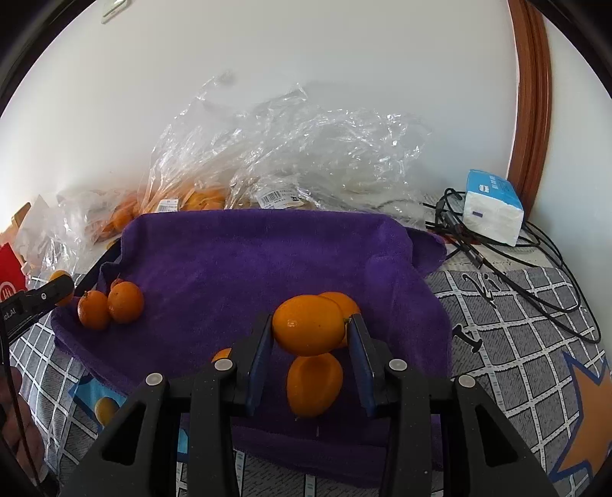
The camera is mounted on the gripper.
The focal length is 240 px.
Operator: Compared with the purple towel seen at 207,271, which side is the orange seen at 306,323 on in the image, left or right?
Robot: right
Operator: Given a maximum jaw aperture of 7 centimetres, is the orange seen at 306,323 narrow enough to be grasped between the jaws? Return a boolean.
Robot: True
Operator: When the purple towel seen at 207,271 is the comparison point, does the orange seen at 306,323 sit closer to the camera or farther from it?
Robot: closer
